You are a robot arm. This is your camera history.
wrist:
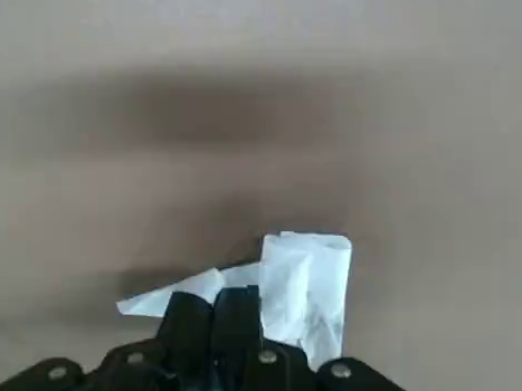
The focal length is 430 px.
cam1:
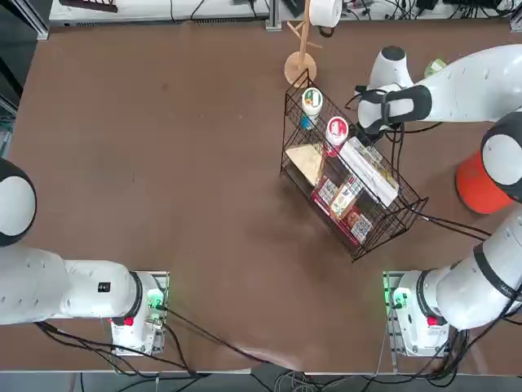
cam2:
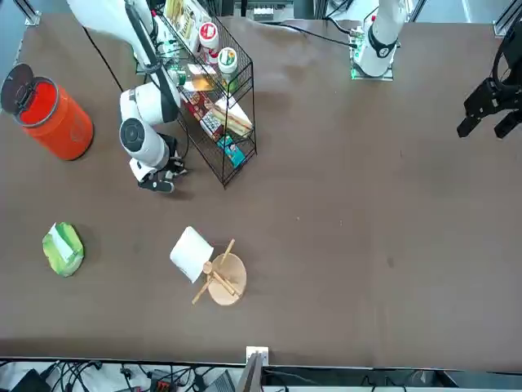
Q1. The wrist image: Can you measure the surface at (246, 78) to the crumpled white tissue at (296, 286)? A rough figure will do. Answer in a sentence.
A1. The 3D distance between the surface at (246, 78) and the crumpled white tissue at (296, 286) comes to 3 inches.

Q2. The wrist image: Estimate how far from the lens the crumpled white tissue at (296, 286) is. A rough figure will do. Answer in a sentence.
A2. The crumpled white tissue at (296, 286) is at a depth of 7 inches.

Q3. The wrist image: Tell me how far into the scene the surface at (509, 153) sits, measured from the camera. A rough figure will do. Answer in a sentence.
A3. The depth of the surface at (509, 153) is 7 inches.

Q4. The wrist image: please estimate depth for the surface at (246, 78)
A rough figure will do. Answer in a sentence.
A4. In camera coordinates, the surface at (246, 78) has a depth of 6 inches.

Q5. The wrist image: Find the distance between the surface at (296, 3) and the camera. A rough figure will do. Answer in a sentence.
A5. The image puts the surface at (296, 3) at a depth of 6 inches.

